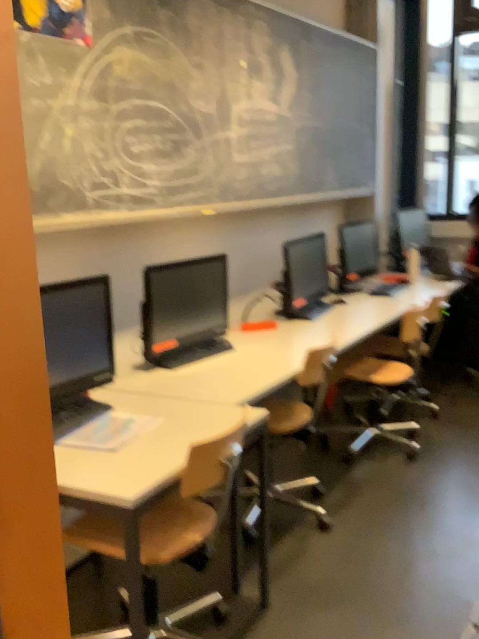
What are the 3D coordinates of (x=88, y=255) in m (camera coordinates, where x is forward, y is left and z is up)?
(3.35, 0.67, 0.28)

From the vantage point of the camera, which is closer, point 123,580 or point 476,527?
point 123,580

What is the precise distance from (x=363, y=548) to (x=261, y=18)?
9.15 ft

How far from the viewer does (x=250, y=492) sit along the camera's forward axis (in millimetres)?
2674

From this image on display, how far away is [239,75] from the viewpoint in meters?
3.97

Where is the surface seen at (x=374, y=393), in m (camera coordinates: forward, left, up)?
(4.47, -0.80, -0.44)

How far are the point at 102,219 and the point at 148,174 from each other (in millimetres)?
325

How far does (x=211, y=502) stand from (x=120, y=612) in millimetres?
501

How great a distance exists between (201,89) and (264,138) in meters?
0.72

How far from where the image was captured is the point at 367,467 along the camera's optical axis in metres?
3.86

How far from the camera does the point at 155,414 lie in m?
2.46

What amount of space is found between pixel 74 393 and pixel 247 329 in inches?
50.2

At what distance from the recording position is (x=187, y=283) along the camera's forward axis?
11.1 ft

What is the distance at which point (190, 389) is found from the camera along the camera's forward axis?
2757mm

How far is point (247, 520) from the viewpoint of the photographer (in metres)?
2.67

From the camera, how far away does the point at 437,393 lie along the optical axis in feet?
16.2

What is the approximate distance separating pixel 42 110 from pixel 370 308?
235cm

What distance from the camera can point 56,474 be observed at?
200 cm

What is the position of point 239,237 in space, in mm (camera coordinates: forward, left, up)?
(4572, -4, 489)
